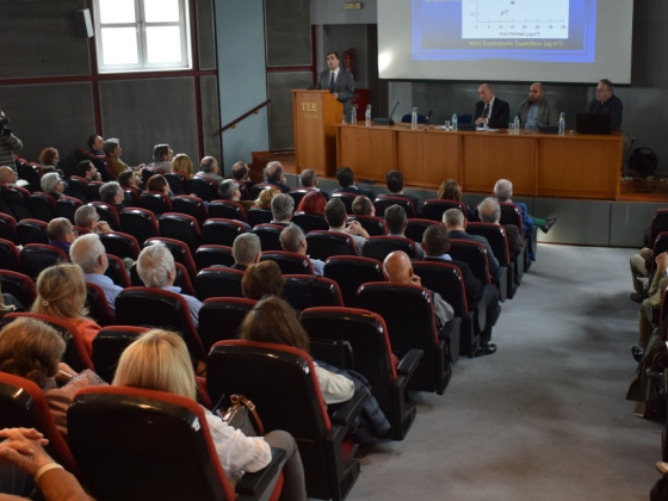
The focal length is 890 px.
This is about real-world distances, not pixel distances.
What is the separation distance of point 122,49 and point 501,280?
925 centimetres

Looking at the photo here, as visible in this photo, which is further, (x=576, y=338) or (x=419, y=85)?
(x=419, y=85)

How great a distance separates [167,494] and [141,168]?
8318 millimetres

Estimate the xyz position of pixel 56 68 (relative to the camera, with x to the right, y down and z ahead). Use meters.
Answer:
(-4.03, -2.64, 13.22)

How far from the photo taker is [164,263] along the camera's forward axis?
486cm

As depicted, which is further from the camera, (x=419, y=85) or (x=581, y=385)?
(x=419, y=85)

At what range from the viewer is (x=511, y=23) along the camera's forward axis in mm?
11686

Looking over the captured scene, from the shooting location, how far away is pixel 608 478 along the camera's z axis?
13.6 feet

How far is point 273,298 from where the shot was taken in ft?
11.8

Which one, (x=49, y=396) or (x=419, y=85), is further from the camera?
(x=419, y=85)

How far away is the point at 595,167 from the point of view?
10008 mm

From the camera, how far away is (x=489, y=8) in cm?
1181

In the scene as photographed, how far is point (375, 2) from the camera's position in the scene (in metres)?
13.8

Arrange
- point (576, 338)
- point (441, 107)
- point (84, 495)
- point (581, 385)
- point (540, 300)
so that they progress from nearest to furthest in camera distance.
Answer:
point (84, 495) < point (581, 385) < point (576, 338) < point (540, 300) < point (441, 107)

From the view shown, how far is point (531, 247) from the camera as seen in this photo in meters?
8.19

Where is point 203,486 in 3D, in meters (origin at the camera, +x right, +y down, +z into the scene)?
(-0.41, 0.73, 2.76)

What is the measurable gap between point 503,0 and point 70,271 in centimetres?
905

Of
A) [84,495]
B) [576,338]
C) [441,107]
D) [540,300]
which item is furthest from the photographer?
[441,107]

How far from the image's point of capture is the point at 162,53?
14058 mm

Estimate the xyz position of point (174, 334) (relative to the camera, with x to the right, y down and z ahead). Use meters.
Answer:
(-0.52, 0.28, 2.94)

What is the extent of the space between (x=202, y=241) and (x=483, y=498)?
393cm

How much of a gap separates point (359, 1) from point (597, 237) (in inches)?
239

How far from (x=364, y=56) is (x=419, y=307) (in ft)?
35.3
